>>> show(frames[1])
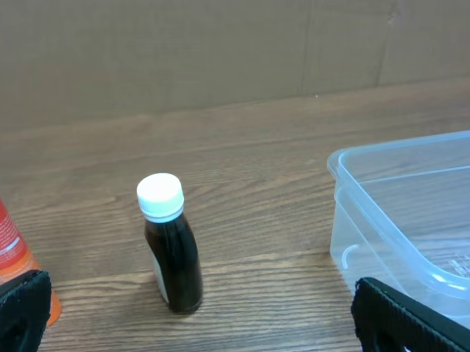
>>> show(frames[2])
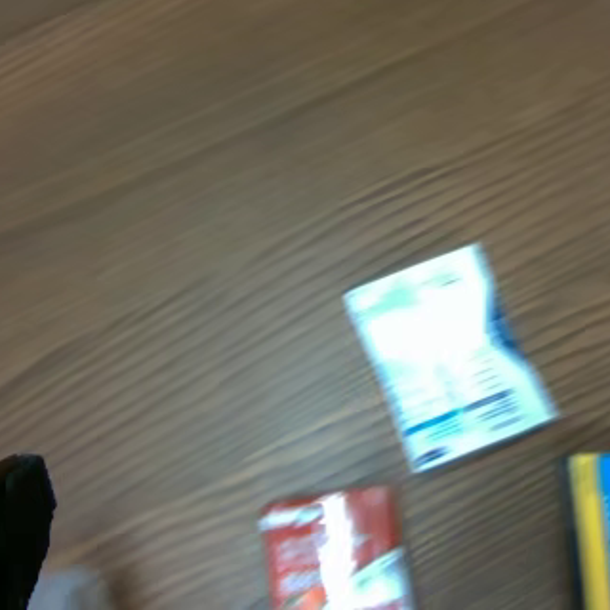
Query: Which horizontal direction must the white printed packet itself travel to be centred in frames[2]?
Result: left
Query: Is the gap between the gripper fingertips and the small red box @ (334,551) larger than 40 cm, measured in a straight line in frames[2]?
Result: No
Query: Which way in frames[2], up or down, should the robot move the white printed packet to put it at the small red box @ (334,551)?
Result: down
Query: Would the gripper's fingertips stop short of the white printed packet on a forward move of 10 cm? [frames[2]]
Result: Yes
